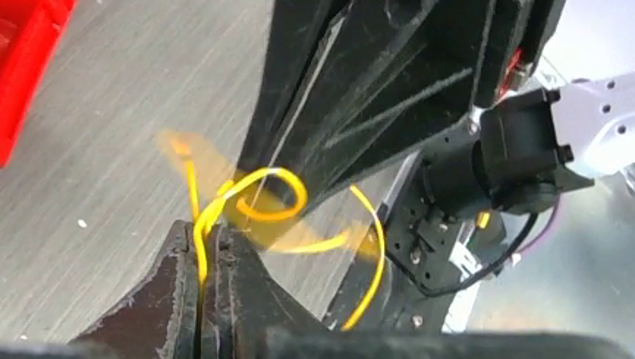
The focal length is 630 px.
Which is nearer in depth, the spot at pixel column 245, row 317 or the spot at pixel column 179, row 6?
The spot at pixel column 245, row 317.
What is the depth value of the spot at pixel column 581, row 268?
Approximately 738 mm.
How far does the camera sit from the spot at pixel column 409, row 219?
Approximately 582 mm.
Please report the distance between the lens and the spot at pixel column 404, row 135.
Approximately 197 mm.
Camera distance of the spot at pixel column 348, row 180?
Approximately 194 mm.
